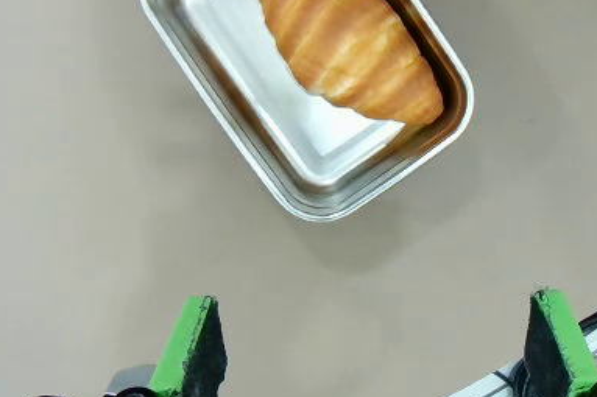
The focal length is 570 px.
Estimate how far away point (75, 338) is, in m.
0.38
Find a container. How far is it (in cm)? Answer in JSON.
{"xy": [323, 159], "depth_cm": 36.5}
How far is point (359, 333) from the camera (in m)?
0.39
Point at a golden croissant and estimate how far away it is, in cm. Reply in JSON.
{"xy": [342, 38], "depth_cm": 31.0}
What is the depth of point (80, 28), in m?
0.34
